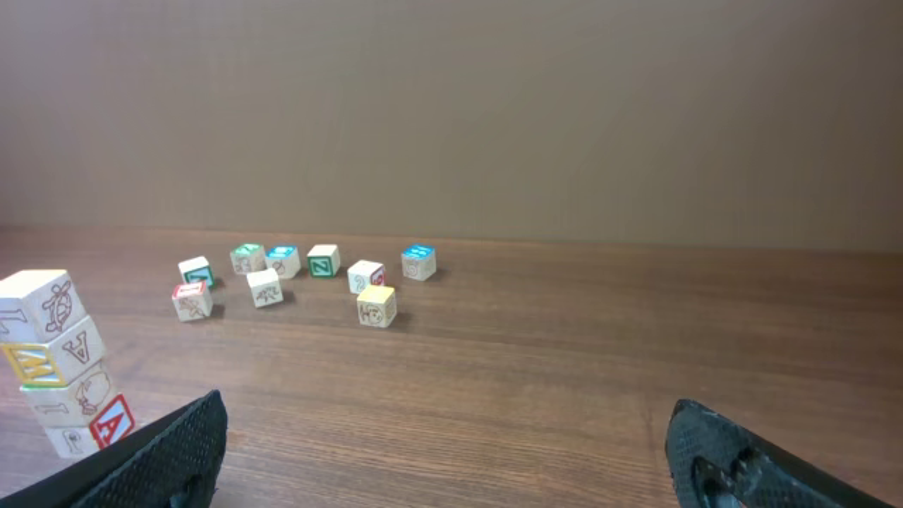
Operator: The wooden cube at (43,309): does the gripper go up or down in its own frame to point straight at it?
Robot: down
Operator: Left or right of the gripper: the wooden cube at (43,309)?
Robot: left
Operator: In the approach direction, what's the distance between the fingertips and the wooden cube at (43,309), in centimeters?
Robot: approximately 13.9 cm
